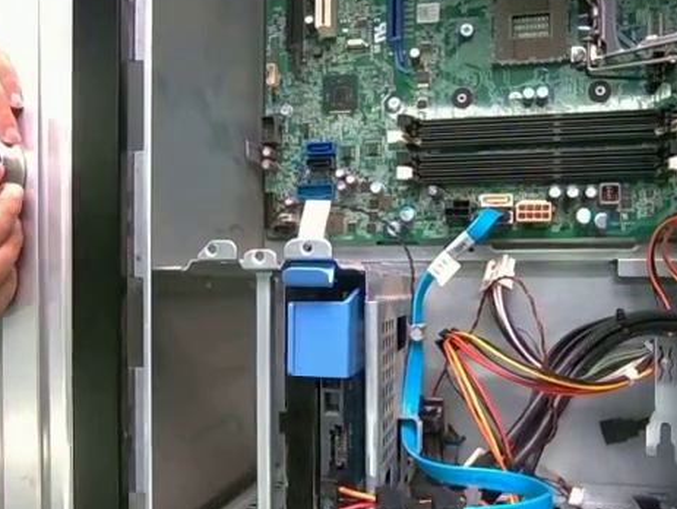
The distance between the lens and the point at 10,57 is 17.2 inches.
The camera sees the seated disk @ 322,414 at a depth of 8.0 inches.
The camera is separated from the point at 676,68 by 11.7 inches.
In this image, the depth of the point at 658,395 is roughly 10.0 inches.
